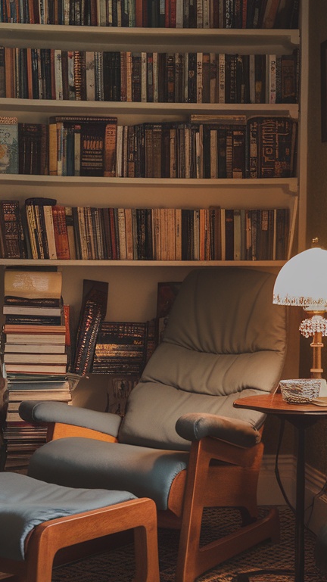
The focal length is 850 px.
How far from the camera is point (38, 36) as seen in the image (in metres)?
3.66

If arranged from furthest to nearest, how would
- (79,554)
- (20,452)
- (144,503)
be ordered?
(20,452), (79,554), (144,503)

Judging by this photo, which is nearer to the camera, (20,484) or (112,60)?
(20,484)

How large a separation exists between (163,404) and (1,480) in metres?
0.92

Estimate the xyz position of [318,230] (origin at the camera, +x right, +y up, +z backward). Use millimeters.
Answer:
(639, 248, -3555)

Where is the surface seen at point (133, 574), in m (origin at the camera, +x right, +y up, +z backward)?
(-0.10, -0.93, -2.72)

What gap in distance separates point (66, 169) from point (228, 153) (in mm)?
692

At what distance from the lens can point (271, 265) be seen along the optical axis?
3.68 m

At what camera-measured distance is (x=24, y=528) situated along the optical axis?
198cm

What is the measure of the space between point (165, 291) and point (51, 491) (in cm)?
157

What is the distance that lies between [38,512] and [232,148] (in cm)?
209

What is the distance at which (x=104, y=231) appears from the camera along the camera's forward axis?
3.63 m

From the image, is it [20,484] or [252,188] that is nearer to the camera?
[20,484]

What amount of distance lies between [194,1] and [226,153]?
65cm

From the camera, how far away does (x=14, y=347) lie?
346 cm

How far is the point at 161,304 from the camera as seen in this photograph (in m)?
3.78

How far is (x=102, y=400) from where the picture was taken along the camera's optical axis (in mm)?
3792

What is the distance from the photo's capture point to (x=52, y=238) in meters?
3.59

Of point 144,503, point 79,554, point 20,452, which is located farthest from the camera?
point 20,452

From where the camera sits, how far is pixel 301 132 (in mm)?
3701

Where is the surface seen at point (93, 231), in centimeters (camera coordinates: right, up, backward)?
(-30, 25, -362)

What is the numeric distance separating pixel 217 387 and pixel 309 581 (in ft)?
2.69

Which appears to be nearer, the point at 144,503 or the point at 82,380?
the point at 144,503
